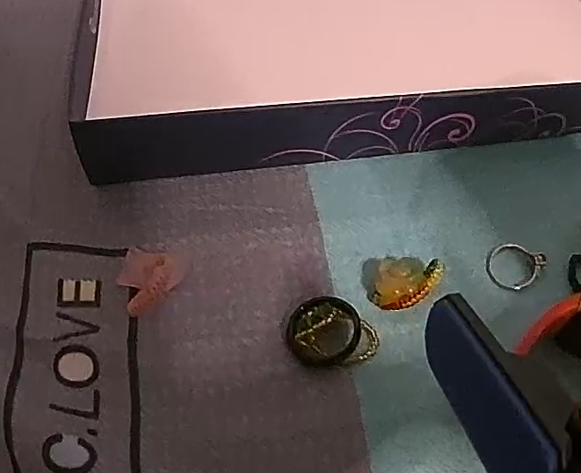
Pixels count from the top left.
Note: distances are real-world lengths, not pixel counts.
the spot at (302, 283) to the spot at (539, 122) dist = 12.2 cm.
shallower of the spot at (291, 351) and the spot at (539, 122) = The spot at (291, 351).
the spot at (302, 283) observed depth = 17.8 cm.
measured depth of the spot at (392, 132) = 19.9 cm.
